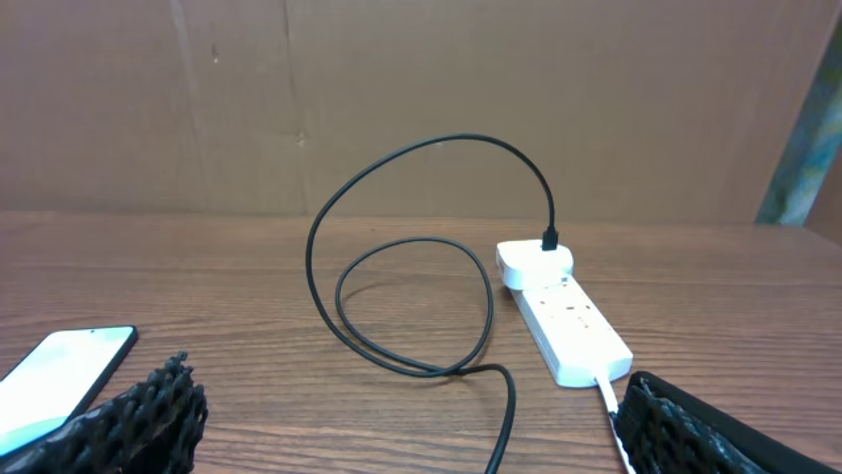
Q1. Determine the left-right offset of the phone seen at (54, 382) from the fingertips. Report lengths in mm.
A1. 280 mm left

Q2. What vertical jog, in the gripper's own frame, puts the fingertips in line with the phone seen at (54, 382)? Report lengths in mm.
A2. 167 mm down

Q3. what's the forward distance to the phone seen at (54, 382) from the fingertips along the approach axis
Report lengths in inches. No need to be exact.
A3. 7 in

